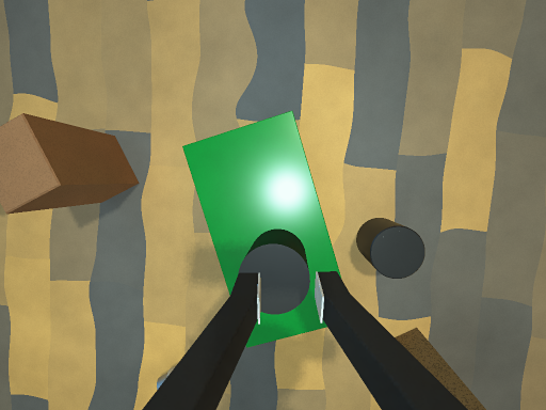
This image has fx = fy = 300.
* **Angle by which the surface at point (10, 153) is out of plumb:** 90 degrees
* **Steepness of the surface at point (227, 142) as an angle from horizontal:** 0 degrees
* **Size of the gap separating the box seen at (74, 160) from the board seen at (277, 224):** 46 mm
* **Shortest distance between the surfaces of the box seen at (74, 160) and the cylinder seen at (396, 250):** 179 mm
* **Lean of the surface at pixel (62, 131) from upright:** 0 degrees
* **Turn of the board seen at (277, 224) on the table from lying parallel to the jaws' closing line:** 74 degrees
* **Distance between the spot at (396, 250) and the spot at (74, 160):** 206 mm
